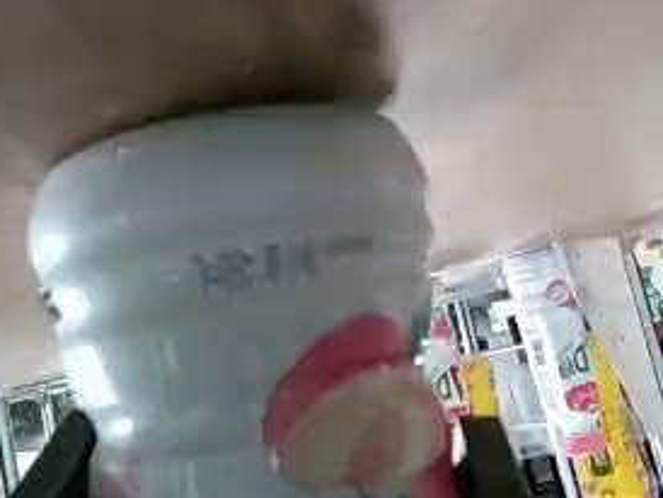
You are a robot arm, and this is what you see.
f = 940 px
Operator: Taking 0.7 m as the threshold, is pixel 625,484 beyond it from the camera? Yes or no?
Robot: yes
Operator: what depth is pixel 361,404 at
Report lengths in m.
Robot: 0.117 m
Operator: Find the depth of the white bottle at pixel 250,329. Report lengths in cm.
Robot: 11.4 cm
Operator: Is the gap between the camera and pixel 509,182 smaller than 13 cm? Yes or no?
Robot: no
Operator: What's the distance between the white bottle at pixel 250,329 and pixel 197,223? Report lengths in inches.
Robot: 0.6 in
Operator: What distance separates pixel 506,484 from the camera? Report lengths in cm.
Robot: 12.5 cm
